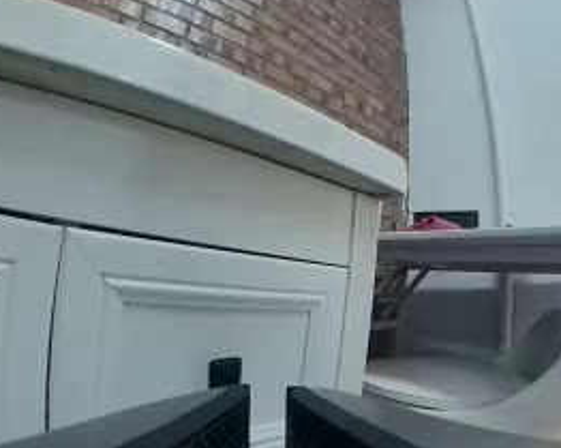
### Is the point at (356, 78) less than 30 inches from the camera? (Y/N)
N

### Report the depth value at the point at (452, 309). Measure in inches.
40.9 inches

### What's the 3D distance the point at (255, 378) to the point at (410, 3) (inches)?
75.0 inches

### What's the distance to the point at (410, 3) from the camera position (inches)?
58.1 inches

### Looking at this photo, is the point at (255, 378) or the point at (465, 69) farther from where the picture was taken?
the point at (465, 69)

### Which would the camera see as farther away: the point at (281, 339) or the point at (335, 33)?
the point at (335, 33)

